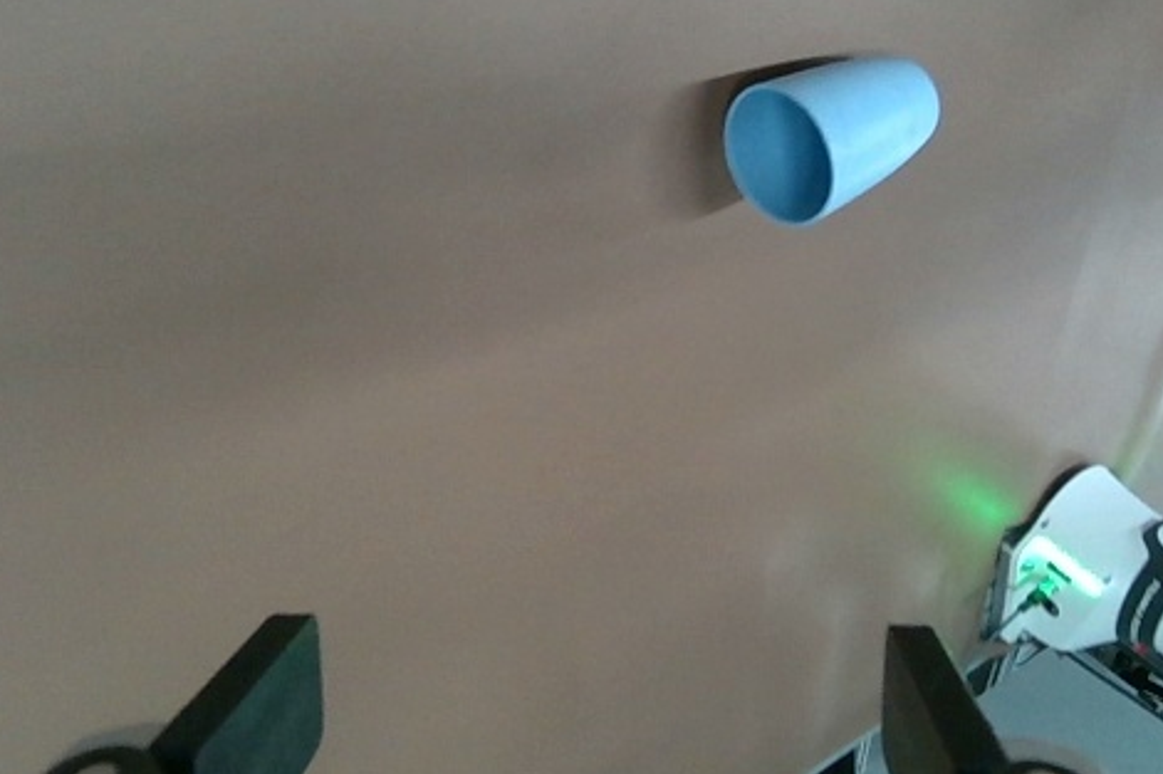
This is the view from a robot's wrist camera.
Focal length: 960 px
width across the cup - 7 cm
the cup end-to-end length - 12 cm
